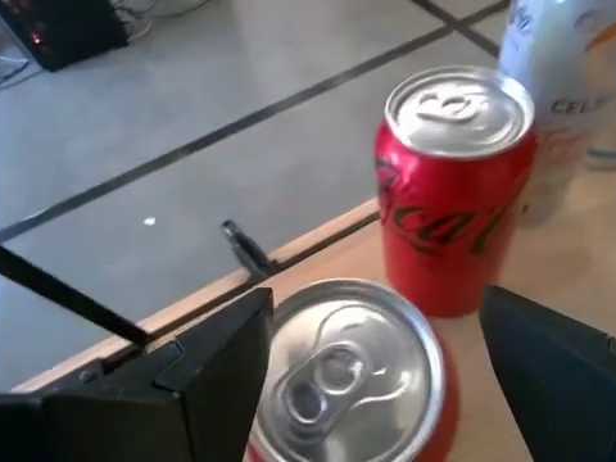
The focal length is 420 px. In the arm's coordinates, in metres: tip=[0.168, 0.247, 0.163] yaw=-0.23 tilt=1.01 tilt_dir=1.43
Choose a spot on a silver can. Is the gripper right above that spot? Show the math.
Silver can: at (353, 395)
Spot straight below the gripper: (381, 308)
Gap right in the image ≈ -0.007 m
Gap up in the image ≈ -0.021 m
Image right, in the arm's axes = (cos(yaw), sin(yaw)) = (cos(-0.23), sin(-0.23)) = (0.974, -0.228)
Image up, in the arm's axes = (-sin(yaw), cos(yaw)) = (0.228, 0.974)
Move = gap right · image right + gap up · image up = -0.007 · (0.974, -0.228) + (-0.021) · (0.228, 0.974) = (-0.012, -0.019) m
Target = tip + move = (0.168, 0.247) + (-0.012, -0.019) = (0.156, 0.228) m
Distance to move = √((-0.012)² + (-0.019)²) = 0.022 m
Lined up (within 0.02 m)? 0.022 ≥ 0.02, so no
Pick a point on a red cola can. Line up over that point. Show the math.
Red cola can: at (456, 146)
Spot straight below the gripper: (381, 308)
Gap right in the image ≈ 0.030 m
Gap up in the image ≈ 0.064 m
Image right, in the arm's axes = (cos(yaw), sin(yaw)) = (cos(-0.23), sin(-0.23)) = (0.974, -0.228)
Image up, in the arm's axes = (-sin(yaw), cos(yaw)) = (0.228, 0.974)
Move = gap right · image right + gap up · image up = 0.030 · (0.974, -0.228) + 0.064 · (0.228, 0.974) = (0.044, 0.055) m
Target = tip + move = (0.168, 0.247) + (0.044, 0.055) = (0.212, 0.302) m
Distance to move = √(0.044² + 0.055²) = 0.070 m
Lined up already (within 0.02 m)? 0.070 ≥ 0.02, so no
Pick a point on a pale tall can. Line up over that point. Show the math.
Pale tall can: at (575, 39)
Spot straight below the gripper: (381, 308)
Gap right in the image ≈ 0.083 m
Gap up in the image ≈ 0.108 m
Image right, in the arm's axes = (cos(yaw), sin(yaw)) = (cos(-0.23), sin(-0.23)) = (0.974, -0.228)
Image up, in the arm's axes = (-sin(yaw), cos(yaw)) = (0.228, 0.974)
Move = gap right · image right + gap up · image up = 0.083 · (0.974, -0.228) + 0.108 · (0.228, 0.974) = (0.105, 0.086) m
Target = tip + move = (0.168, 0.247) + (0.105, 0.086) = (0.273, 0.333) m
Distance to move = √(0.105² + 0.086²) = 0.136 m
Lined up already (within 0.02 m)? 0.136 ≥ 0.02, so no
